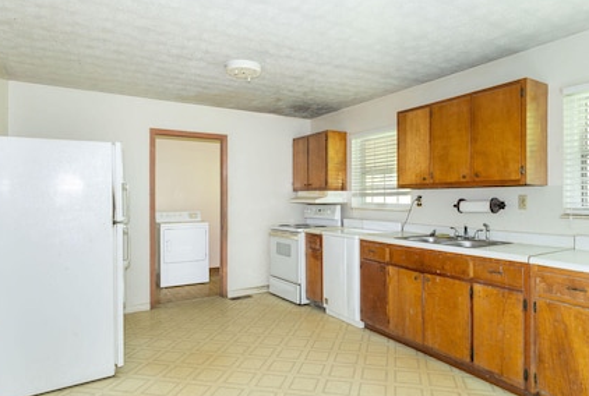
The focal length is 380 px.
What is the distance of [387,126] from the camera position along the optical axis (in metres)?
4.33

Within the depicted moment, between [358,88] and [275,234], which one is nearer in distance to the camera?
[358,88]

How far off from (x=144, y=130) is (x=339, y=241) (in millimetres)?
2598

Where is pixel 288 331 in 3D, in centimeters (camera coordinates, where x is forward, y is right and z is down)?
(370, -6, 130)

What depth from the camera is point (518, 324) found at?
2457 mm

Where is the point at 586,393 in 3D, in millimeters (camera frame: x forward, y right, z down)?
(2122, 1630, 1092)

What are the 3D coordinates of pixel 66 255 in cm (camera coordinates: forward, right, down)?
(258, -156, 39)

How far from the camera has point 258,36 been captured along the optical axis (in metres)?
2.76

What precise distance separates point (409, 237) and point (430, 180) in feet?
1.85

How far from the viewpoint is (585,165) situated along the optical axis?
2726 mm

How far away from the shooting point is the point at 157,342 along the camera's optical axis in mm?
3438

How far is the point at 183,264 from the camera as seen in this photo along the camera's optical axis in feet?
18.0

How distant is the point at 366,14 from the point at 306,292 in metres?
3.15

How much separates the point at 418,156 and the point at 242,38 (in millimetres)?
1873

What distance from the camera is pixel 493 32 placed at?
267cm

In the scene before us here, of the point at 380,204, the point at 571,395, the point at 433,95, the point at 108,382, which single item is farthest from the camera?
the point at 380,204

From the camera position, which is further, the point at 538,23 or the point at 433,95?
the point at 433,95

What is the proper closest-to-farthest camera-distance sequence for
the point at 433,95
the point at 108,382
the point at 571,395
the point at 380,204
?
the point at 571,395 → the point at 108,382 → the point at 433,95 → the point at 380,204

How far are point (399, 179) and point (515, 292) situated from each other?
1514 millimetres

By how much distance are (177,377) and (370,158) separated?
3.15m

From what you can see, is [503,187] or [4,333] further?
[503,187]

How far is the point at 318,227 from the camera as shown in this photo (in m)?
4.87

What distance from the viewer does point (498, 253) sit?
8.44ft
